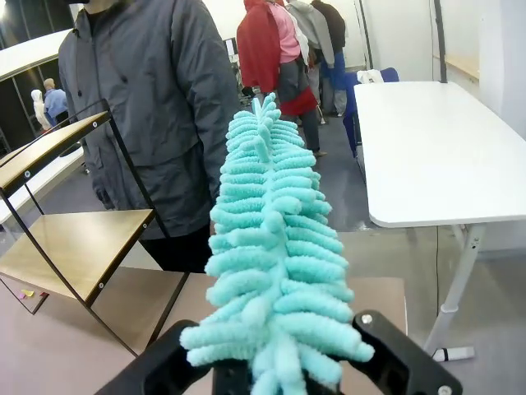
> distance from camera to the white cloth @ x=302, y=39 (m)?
2.050
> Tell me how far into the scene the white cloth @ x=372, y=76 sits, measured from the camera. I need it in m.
1.982
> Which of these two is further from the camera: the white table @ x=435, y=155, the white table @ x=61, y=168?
white table @ x=61, y=168
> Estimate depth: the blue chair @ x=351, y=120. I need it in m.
2.133
